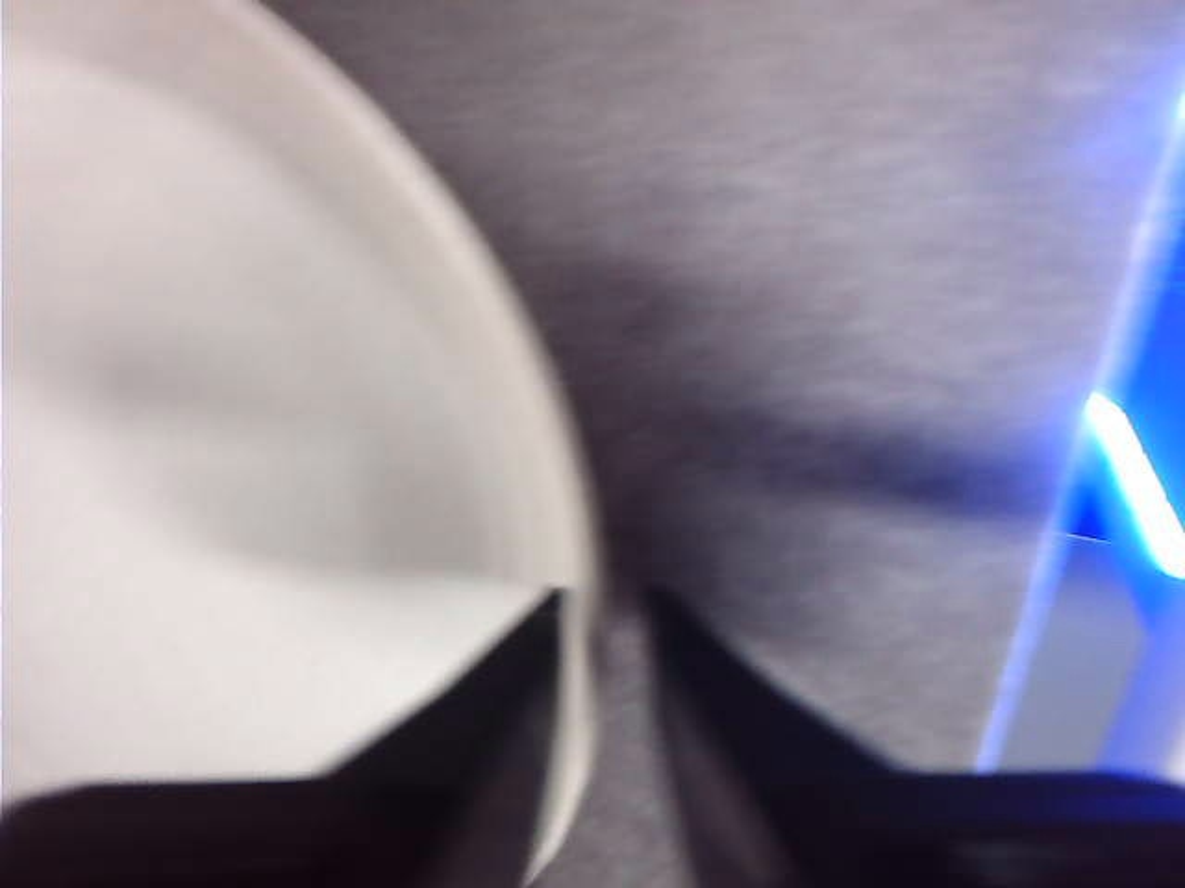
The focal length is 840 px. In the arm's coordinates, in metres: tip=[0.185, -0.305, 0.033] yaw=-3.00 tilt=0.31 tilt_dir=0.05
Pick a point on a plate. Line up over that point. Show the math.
Plate: pixel (243, 370)
Going straight down, the gripper lands at: (658, 566)
Error right in the picture ~ -0.073 m
Error up in the picture ~ 0.033 m
Picture right, in the arm's axes = (cos(yaw), sin(yaw)) = (cos(-3.00), sin(-3.00)) = (-0.990, -0.141)
Picture up, in the arm's axes = (-sin(yaw), cos(yaw)) = (0.141, -0.990)
Move = error right * picture right + error up * picture up = -0.073 * (-0.990, -0.141) + 0.033 * (0.141, -0.990) = (0.077, -0.022) m
Goal = tip + move = (0.185, -0.305) + (0.077, -0.022) = (0.262, -0.327) m
Distance to move = sqrt(0.077**2 + (-0.022)**2) = 0.080 m
Lined up before moving (within 0.02 m)? 0.080 >= 0.02, so no
